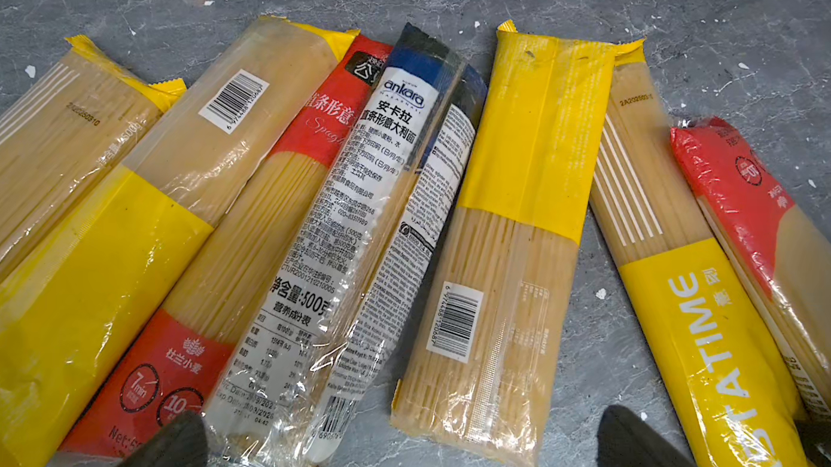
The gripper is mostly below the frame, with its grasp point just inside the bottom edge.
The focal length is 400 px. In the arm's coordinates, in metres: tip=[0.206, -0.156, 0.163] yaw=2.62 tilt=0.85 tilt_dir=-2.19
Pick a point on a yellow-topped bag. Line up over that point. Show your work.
Yellow-topped bag: pixel (66, 313)
Where the gripper would land: (372, 404)
Error right in the picture ≈ -0.159 m
Error up in the picture ≈ 0.045 m
Picture right, in the arm's axes = (cos(yaw), sin(yaw)) = (cos(2.62), sin(2.62)) = (-0.867, 0.498)
Picture up, in the arm's axes = (-sin(yaw), cos(yaw)) = (-0.498, -0.867)
Move = error right × picture right + error up × picture up = -0.159 × (-0.867, 0.498) + 0.045 × (-0.498, -0.867) = (0.115, -0.118) m
Target = tip + move = (0.206, -0.156) + (0.115, -0.118) = (0.321, -0.274) m
Distance to move = √(0.115² + (-0.118)²) = 0.165 m
Lined up before moving (within 0.02 m)? 0.165 ≥ 0.02, so no
